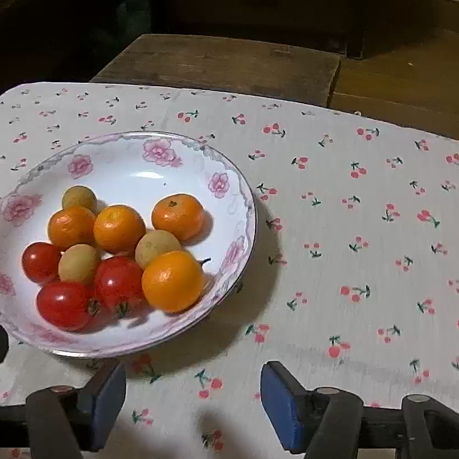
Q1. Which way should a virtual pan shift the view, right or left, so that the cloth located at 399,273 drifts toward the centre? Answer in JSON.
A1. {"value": "right"}

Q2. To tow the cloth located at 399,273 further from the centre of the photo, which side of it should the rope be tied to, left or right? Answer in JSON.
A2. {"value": "right"}

